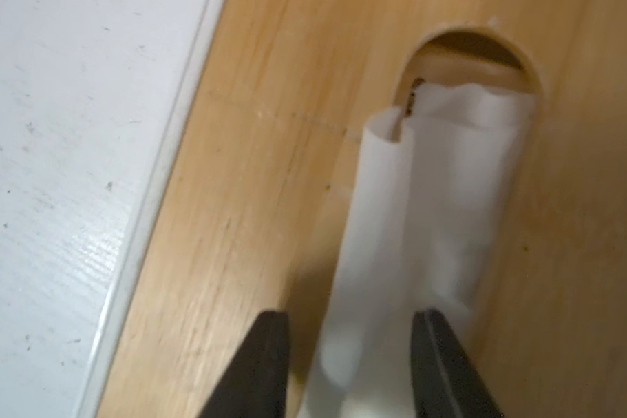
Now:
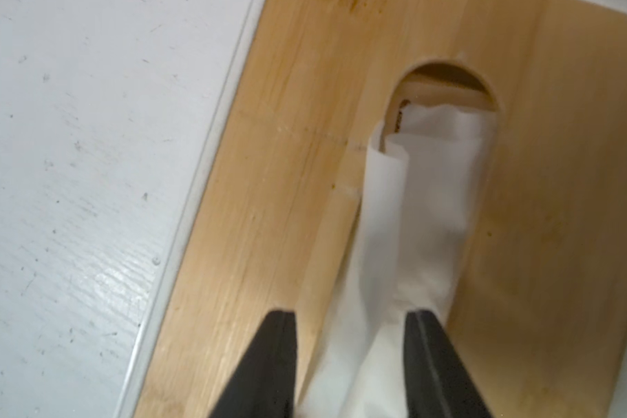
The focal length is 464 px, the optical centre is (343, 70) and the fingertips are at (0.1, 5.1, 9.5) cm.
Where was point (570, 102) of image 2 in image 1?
out of view
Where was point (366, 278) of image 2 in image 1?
[367, 297]
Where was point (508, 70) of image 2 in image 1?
[553, 41]
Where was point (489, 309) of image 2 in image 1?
[523, 343]
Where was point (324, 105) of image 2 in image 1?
[316, 84]
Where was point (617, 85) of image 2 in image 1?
out of view
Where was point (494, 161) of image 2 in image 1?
[533, 156]
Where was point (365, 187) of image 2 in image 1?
[360, 183]
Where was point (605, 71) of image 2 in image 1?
out of view
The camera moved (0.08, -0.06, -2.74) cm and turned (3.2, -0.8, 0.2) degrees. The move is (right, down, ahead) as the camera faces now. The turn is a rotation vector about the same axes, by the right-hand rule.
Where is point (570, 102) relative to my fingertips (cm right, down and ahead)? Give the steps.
Same point in image 1: out of view, so can't triangulate
Depth by eye ≈ 11.9 cm
Right of the camera = (x - centre x) · depth / focal length = (570 - 343) · 11.9 / 464 = 5.8 cm
Down from the camera = (y - centre y) · depth / focal length = (102 - 70) · 11.9 / 464 = 0.8 cm
From the fingertips = (right, down, depth) - fingertips = (5.8, 0.8, 11.9) - (0.1, 5.1, 9.5) = (5.7, -4.3, 2.4) cm
Would closing now pinch that exact spot? no
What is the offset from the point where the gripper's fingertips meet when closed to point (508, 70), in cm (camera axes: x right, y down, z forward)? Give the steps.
Same point in image 1: (553, 41)
Lens distortion: small
With the camera's turn undone = (553, 41) rotated by (-3.2, 0.8, -0.2) degrees = (560, 66)
Shift in x = 560 - 508 = 52 px
Pixels from centre = 560 - 343 = 217 px
Depth = (focal length · move right - pixels from centre · move ahead) / shift = (464 · 0.08 - 217 · (-2.74)) / 52 = (37.12 - (-594.58)) / 52 = 631.7 / 52 = 12.1 cm
Right of the camera = (x - centre x) · depth / focal length = (508 - 343) · 12.1 / 464 = 4.3 cm
Down from the camera = (y - centre y) · depth / focal length = (70 - 70) · 12.1 / 464 = 0.0 cm
From the fingertips = (right, down, depth) - fingertips = (4.3, 0.0, 12.1) - (0.1, 5.1, 9.5) = (4.2, -5.1, 2.6) cm
Would closing now pinch that exact spot? no
